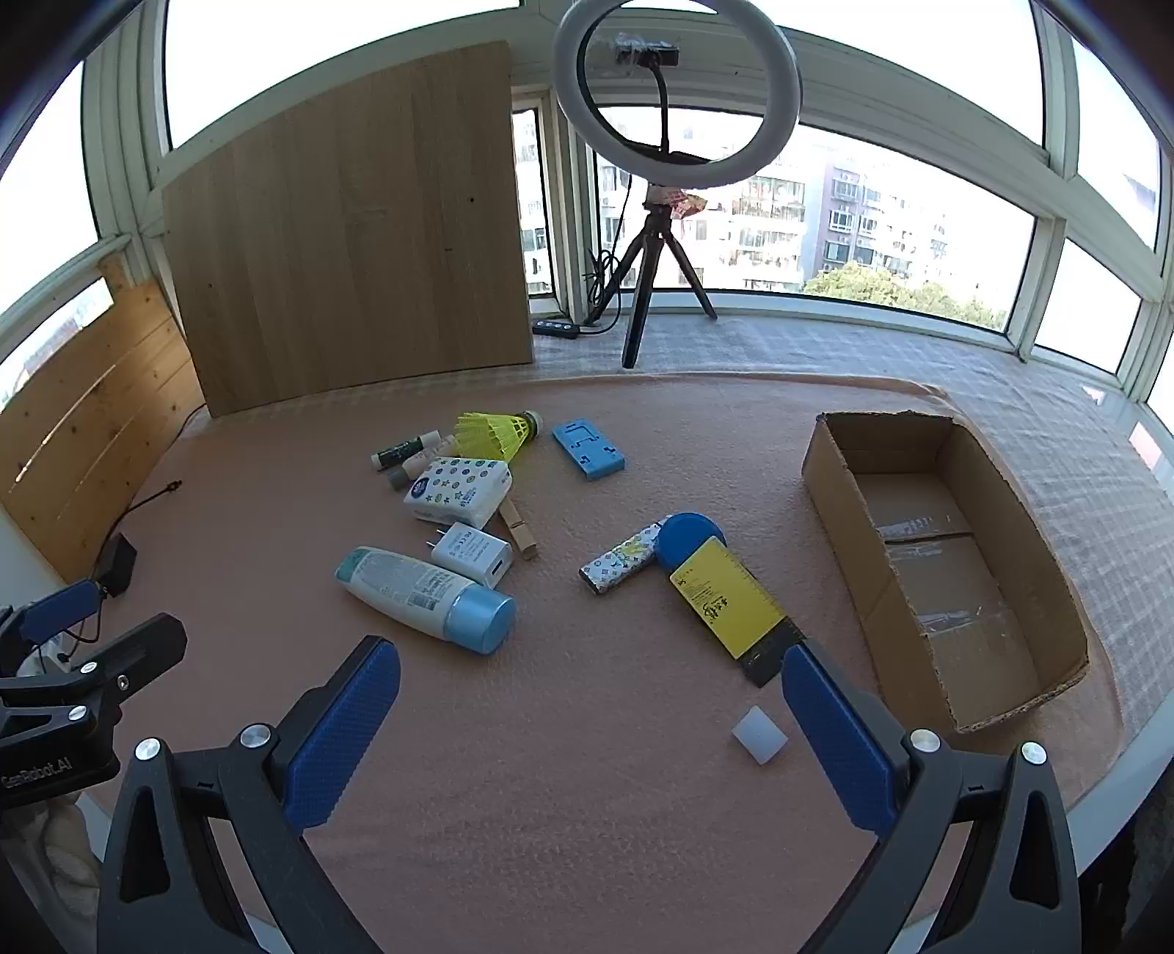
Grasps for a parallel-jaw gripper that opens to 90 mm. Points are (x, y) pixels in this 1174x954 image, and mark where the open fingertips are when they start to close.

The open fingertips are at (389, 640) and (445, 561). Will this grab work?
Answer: No

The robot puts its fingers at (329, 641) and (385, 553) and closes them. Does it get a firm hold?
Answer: No

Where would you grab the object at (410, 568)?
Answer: [[393, 652], [423, 547]]

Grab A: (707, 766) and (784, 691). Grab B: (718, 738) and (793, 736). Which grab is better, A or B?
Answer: A

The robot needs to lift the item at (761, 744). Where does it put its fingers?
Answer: [[730, 761], [781, 715]]

